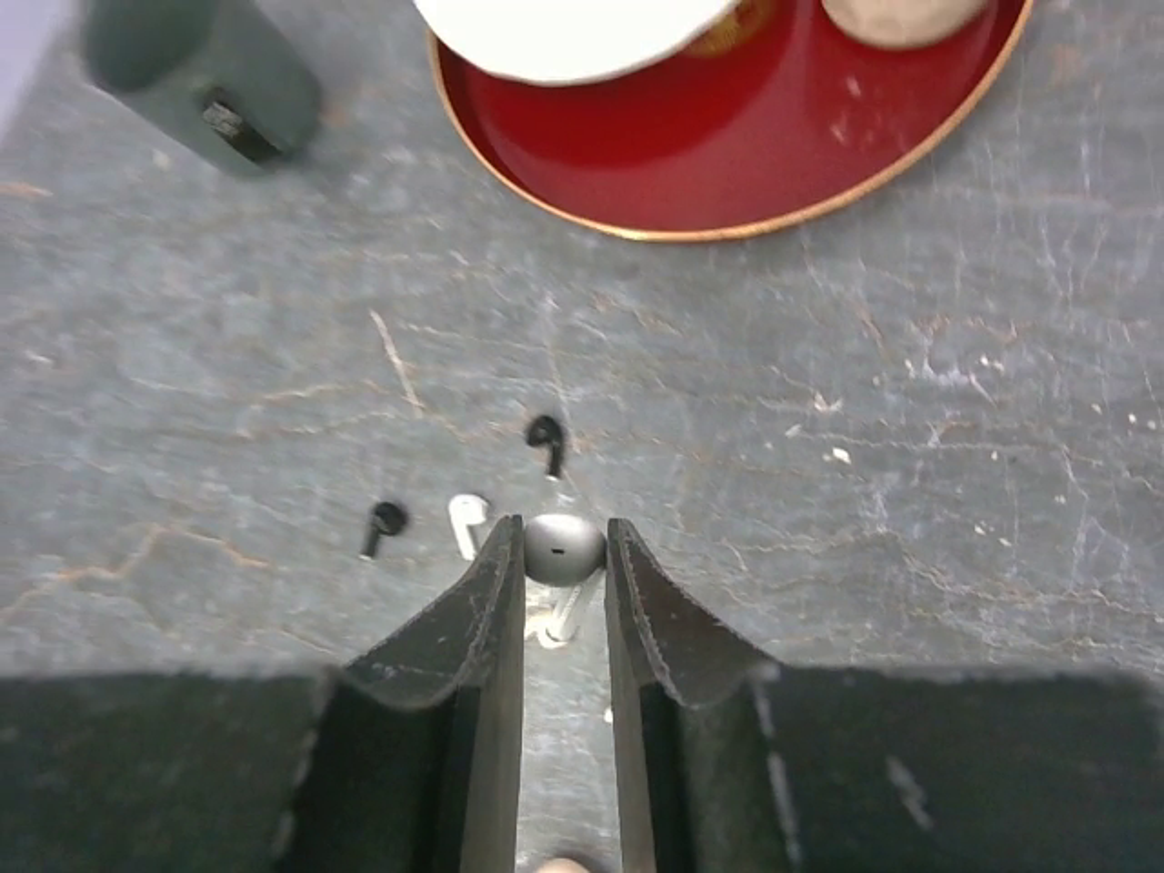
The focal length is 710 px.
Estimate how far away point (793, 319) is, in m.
0.336
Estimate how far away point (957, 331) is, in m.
0.317
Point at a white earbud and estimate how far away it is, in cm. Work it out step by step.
Position in the image: (466, 508)
Edge pixels: (458, 548), (471, 495)
Span in pixels = sqrt((471 - 458)^2 + (548 - 495)^2) = 55 px
Actual span ≈ 2.8 cm
Distance from the camera = focal length * actual span / span in pixels = 710 * 2.8 / 55 = 36.1 cm
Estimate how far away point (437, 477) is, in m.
0.366
